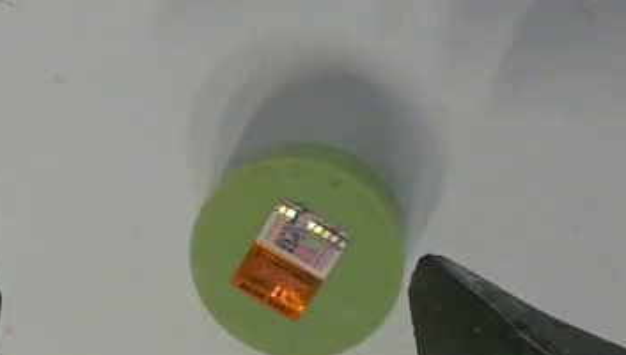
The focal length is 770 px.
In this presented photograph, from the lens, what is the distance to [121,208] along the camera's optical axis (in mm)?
195

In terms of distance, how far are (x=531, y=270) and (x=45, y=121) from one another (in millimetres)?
126

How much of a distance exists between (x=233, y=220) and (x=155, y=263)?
0.033m

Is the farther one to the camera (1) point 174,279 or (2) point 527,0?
(1) point 174,279

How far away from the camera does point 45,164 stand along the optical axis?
0.194 m

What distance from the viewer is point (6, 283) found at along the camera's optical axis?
7.95 inches

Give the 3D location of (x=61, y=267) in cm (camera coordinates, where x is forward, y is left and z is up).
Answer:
(20.0, 6.9, -2.4)

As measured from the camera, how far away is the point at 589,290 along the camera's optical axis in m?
0.189

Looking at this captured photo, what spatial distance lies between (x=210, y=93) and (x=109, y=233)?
0.153 feet

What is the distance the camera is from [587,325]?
0.628 feet

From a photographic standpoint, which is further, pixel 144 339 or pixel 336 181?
pixel 144 339

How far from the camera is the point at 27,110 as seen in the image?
191 millimetres

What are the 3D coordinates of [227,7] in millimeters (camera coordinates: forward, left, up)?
(182, 21, 40)

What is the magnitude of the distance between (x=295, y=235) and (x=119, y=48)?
0.209 feet

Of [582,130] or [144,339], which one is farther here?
[144,339]

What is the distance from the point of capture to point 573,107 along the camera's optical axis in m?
0.181

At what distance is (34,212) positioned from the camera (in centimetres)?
19.7

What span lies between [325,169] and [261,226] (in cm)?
2.0

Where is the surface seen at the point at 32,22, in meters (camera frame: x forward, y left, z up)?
(0.186, 0.071, 0.039)

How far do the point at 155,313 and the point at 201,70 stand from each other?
2.60 inches

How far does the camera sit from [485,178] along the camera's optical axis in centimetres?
18.6
